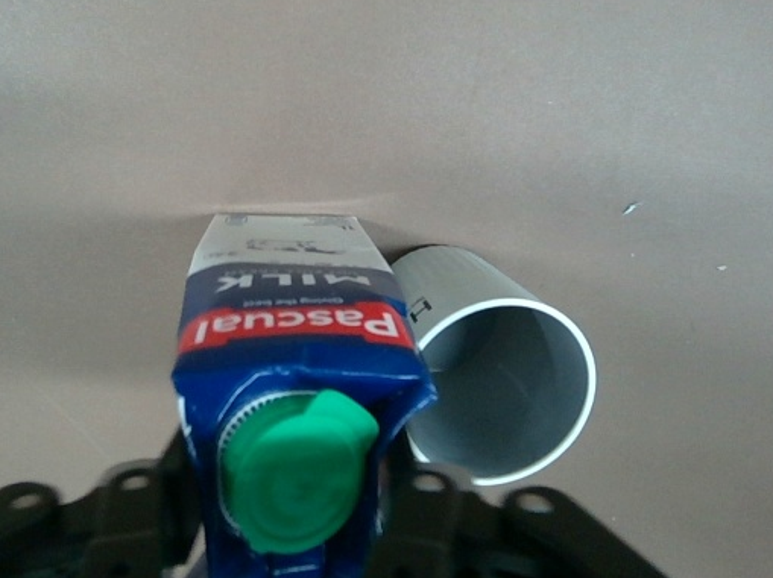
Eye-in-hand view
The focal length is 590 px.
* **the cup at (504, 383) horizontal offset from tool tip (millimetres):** 97 right
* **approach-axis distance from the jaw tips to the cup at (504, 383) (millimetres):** 130
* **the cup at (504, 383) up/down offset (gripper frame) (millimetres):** 23 down
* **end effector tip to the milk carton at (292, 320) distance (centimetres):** 4.8
